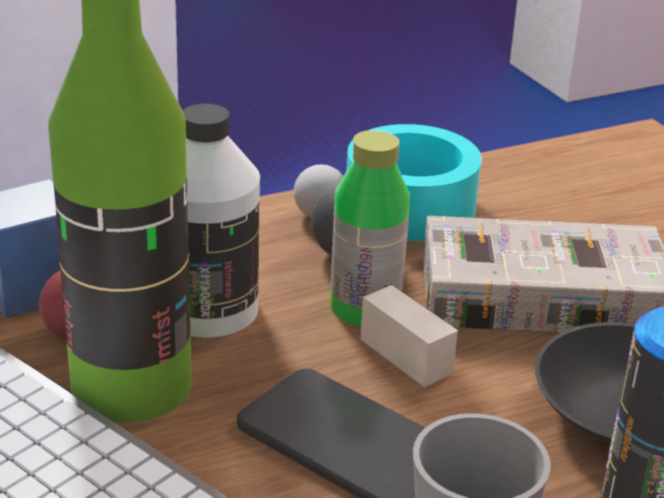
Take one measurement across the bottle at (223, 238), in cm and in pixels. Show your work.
Physical size ≈ 15.5 cm
Edges: (219, 105), (227, 334)
Size in the image = √((227 - 219)² + (334 - 105)²) = 229 px
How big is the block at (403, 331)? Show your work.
Physical size ≈ 7.4 cm
Edges: (362, 301), (452, 367)
Size in the image = √((452 - 362)² + (367 - 301)²) = 112 px
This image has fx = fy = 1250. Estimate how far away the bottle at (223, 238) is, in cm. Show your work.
Distance = focal length × physical size / size in the image = 1250 × 15.5 / 229 = 84.6 cm
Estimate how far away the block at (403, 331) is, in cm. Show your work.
Distance = focal length × physical size / size in the image = 1250 × 7.4 / 112 = 82.6 cm
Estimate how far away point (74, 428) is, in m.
0.735
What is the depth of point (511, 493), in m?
0.653
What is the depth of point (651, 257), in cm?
88.6
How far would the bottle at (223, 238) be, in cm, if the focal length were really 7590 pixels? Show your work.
Distance = focal length × physical size / size in the image = 7590 × 15.5 / 229 = 513.7 cm
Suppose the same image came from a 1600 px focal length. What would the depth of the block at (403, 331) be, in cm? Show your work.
Distance = focal length × physical size / size in the image = 1600 × 7.4 / 112 = 105.7 cm
